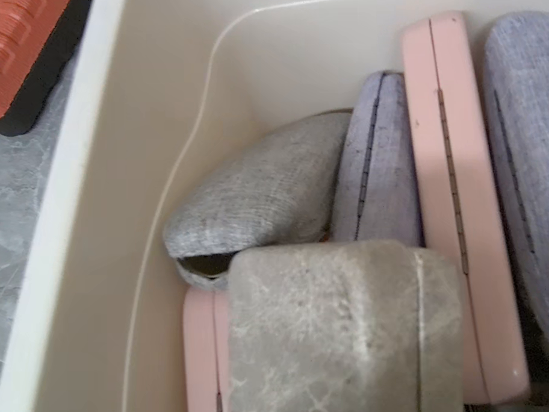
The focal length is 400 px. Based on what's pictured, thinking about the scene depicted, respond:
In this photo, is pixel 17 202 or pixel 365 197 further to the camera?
pixel 17 202

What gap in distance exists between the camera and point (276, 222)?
0.462 ft

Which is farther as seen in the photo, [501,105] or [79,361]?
[501,105]

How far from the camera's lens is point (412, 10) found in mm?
197

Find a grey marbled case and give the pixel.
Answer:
(343, 340)

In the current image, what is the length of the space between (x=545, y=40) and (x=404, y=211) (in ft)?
0.308

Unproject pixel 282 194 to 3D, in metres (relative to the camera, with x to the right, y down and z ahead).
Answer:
(0.004, -0.003, 0.148)

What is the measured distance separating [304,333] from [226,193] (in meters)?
0.072

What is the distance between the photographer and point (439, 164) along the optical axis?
15.7 cm

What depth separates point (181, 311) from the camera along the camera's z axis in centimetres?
17.0

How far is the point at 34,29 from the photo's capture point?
1.315 feet

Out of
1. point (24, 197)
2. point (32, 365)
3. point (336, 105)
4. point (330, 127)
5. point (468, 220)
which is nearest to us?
point (32, 365)

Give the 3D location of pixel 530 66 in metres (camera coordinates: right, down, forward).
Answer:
(0.104, -0.053, 0.154)

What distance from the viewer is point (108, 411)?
135 mm

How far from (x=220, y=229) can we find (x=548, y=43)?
0.499 ft

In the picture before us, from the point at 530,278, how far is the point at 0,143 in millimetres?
451

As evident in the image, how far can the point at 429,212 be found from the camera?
0.501 ft

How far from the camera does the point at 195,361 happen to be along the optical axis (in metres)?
0.162
